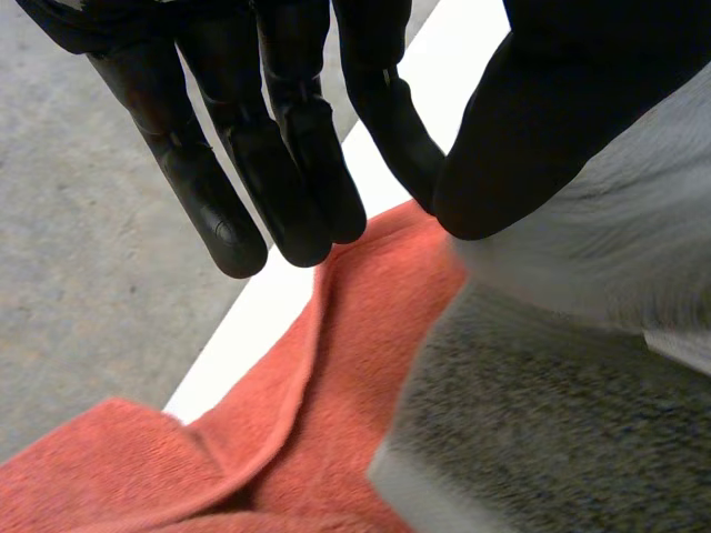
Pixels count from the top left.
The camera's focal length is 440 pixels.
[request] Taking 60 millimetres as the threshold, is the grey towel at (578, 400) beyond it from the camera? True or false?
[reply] true
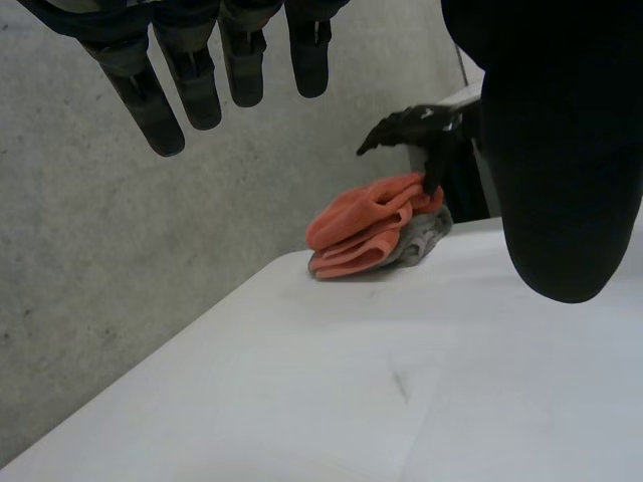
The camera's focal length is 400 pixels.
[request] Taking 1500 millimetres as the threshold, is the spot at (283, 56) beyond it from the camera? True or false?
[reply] false
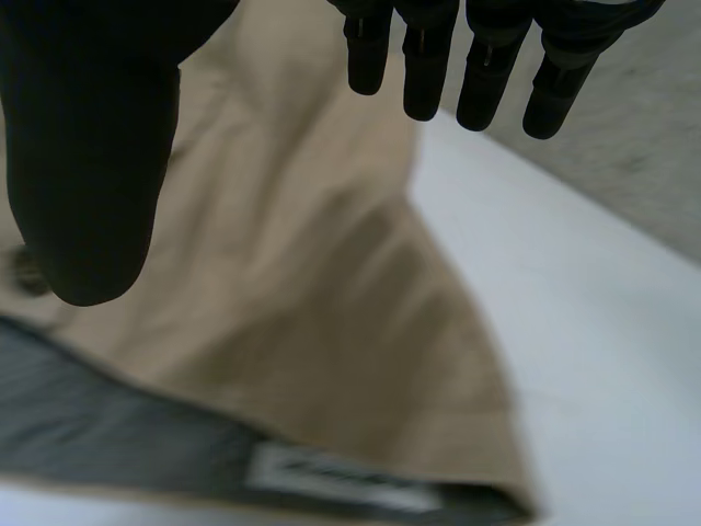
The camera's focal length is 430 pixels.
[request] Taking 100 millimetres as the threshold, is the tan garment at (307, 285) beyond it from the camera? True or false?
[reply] true
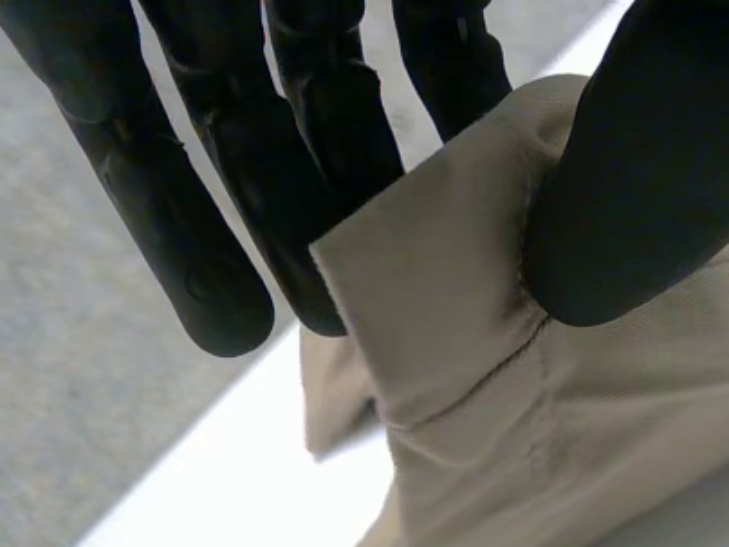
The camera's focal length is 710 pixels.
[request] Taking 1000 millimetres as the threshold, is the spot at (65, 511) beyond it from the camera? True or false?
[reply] false
